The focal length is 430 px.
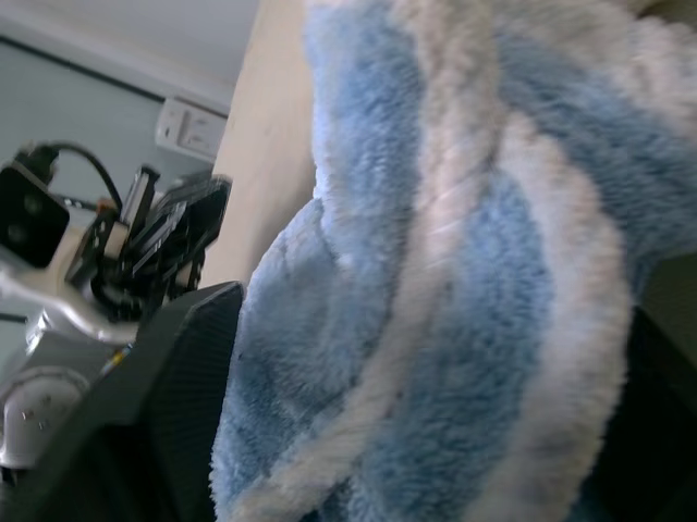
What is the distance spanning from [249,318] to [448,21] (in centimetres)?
6.6

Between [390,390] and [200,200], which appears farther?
[200,200]

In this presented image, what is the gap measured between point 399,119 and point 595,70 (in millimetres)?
32

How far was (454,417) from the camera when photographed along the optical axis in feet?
0.20

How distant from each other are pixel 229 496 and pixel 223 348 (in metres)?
0.03

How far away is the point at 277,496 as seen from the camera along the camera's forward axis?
0.07m

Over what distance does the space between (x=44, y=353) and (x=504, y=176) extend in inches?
10.83

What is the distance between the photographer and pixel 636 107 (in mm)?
64

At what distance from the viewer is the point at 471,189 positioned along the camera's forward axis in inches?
2.46

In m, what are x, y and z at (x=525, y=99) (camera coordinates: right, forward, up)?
(0.029, 0.067, 0.025)

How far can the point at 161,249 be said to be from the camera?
198 mm

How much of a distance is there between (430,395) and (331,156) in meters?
0.04

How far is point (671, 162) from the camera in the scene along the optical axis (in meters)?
0.06

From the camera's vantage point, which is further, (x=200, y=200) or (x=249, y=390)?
(x=200, y=200)

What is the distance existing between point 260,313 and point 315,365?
0.78 inches

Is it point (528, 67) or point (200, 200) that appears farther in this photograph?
point (200, 200)

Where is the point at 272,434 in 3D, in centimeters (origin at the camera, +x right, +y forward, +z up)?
(-1.2, 7.6, -3.1)

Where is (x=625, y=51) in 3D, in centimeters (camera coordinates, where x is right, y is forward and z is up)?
(4.5, 6.8, 3.3)

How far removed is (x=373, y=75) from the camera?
0.230 ft

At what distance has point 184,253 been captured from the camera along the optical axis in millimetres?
204

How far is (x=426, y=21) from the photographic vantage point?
6.7cm
